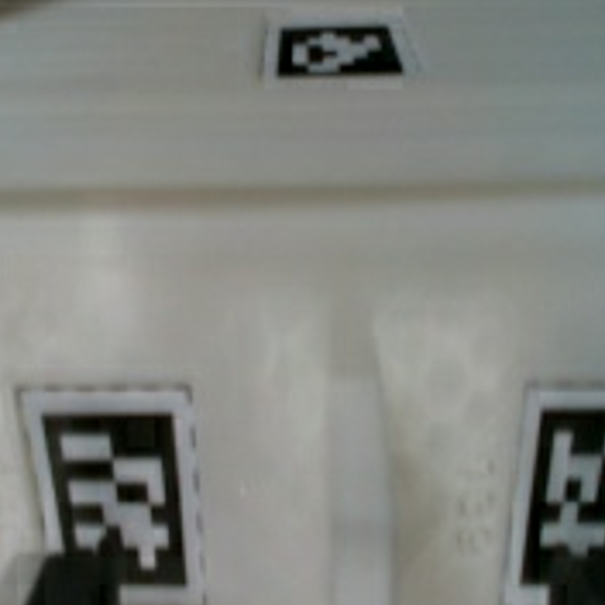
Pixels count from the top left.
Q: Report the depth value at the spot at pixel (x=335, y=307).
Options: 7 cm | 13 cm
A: 7 cm
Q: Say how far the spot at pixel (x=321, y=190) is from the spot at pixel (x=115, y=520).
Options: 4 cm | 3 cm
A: 4 cm
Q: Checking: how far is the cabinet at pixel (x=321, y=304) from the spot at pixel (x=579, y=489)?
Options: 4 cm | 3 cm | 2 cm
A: 4 cm
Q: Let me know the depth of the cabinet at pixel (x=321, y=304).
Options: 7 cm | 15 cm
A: 7 cm
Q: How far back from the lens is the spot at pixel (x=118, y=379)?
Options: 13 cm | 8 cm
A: 8 cm
